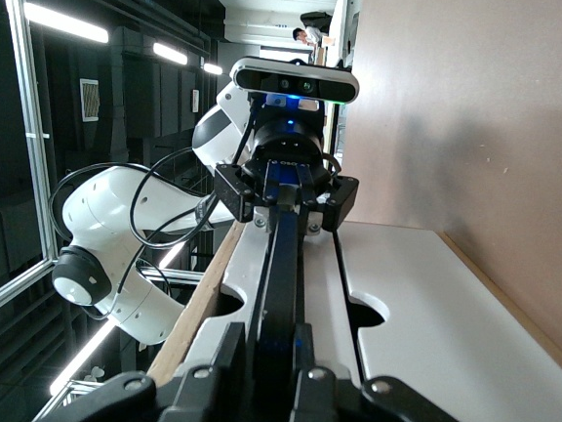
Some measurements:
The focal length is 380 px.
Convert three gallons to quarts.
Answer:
Three gallons is 12 quarts.
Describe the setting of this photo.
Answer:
It looks like an indoor lab or workshop with a dark ceiling, bright strip lights and a plain wall, turned sideways in the view.
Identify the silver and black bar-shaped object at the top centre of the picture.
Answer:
It is a camera bar with several lenses on its front.
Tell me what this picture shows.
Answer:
A white robot arm with black joints and cables holds a black gripper with a camera bar on it, next to white panels, with a person far off in the background.
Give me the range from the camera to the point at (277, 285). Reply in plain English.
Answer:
16.9 cm or so.
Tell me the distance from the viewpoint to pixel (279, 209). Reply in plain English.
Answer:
About 26.9 cm from the camera.
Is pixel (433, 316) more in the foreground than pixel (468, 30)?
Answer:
Yes.
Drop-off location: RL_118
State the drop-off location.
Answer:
RL_118
